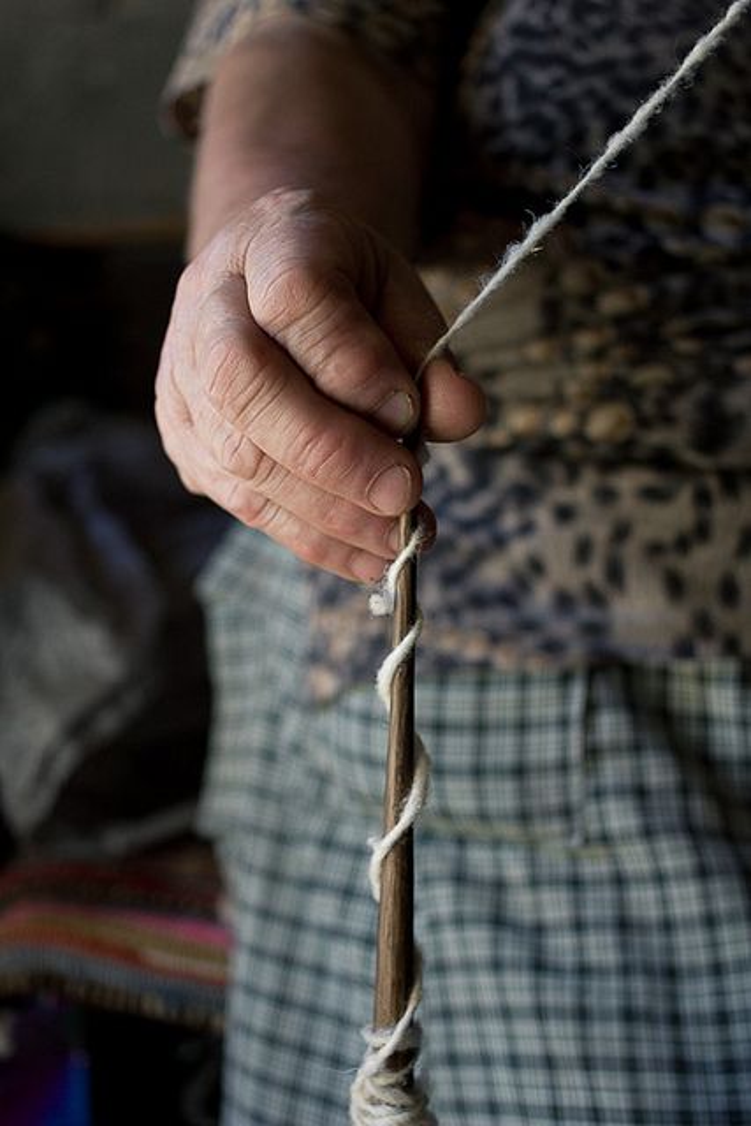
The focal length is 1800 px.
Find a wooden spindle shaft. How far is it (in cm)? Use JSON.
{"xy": [394, 797], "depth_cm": 47.0}
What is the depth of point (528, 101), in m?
0.675
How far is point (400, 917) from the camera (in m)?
0.471
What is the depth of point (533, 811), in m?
0.659
